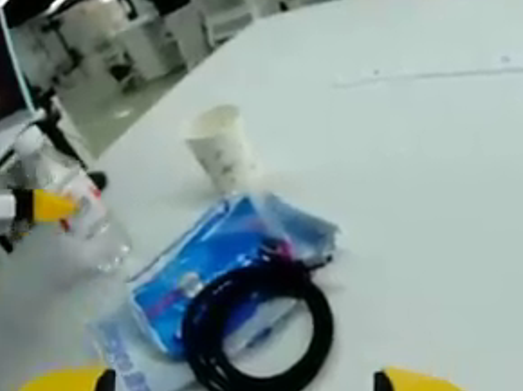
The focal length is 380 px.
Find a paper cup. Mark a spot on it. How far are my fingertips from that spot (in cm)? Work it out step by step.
Where the fingertips would meet: pixel (266, 348), depth ≈ 12.8 cm
Paper cup: pixel (219, 143), depth ≈ 37.5 cm
Forward = object depth − fingertip depth = 37.5 − 12.8 = 24.7 cm
Right of the fingertips ≈ -2.7 cm
Down from the fingertips ≈ -10.4 cm
Total distance = √(forward² + right² + down²) = √(24.7² + (-2.7)² + (-10.4)²) = 26.9 cm
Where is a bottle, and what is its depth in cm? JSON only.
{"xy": [49, 170], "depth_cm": 33.8}
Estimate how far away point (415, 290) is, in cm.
23.6
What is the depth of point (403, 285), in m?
0.24
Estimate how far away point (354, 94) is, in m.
0.49
